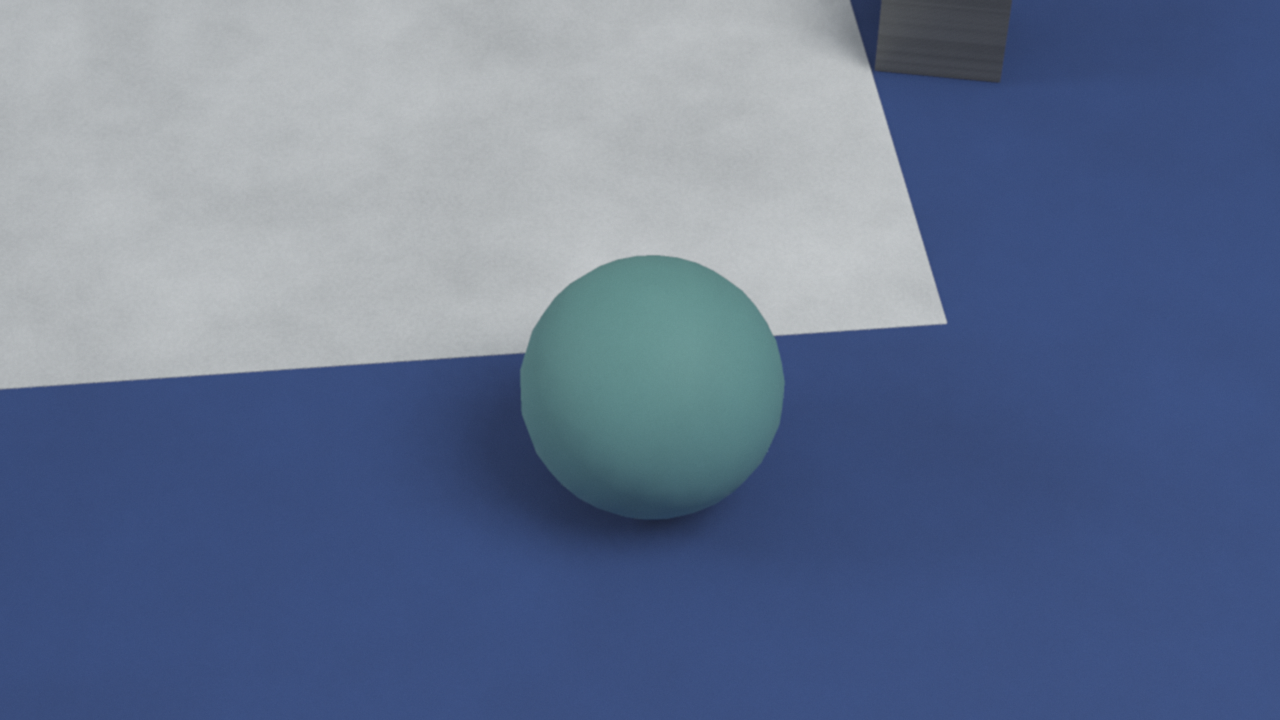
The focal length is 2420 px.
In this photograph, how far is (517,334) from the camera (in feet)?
1.881

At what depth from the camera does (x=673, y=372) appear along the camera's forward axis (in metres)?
0.493

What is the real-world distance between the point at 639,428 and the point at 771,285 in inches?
4.08

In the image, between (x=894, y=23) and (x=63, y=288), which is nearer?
(x=63, y=288)

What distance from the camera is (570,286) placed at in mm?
514

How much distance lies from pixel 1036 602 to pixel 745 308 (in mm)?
89

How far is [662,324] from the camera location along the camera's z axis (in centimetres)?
49.5

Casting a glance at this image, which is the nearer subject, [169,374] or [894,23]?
[169,374]

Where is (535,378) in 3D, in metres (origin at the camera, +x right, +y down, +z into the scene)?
(-0.022, 0.004, 0.507)

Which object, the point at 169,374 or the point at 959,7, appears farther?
the point at 959,7

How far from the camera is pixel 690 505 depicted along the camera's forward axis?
0.509 meters

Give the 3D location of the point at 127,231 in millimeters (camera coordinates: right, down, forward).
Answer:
(-127, -32, 598)

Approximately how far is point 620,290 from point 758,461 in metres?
0.048

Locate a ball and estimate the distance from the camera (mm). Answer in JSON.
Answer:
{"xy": [652, 387], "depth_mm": 492}

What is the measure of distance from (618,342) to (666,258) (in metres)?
0.028

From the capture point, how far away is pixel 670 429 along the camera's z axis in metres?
0.494

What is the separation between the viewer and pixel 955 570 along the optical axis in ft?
1.713

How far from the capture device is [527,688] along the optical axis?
1.631 ft
